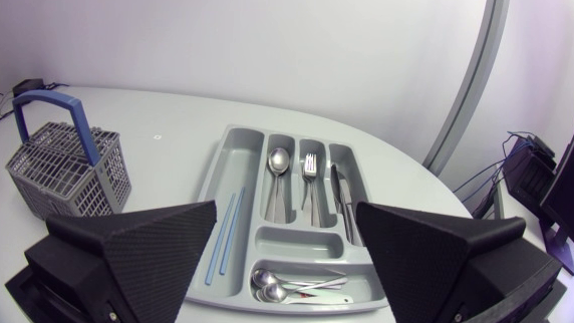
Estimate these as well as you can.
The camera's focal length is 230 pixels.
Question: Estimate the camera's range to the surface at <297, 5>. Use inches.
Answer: Around 21.5 inches

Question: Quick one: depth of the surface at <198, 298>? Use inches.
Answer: Around 8.5 inches

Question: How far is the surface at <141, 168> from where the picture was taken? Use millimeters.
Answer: Around 399 millimeters

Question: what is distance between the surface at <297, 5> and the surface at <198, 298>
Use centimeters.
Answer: Around 70.6 centimeters

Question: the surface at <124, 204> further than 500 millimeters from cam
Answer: No

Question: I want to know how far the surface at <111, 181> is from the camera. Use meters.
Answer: Around 0.273 meters

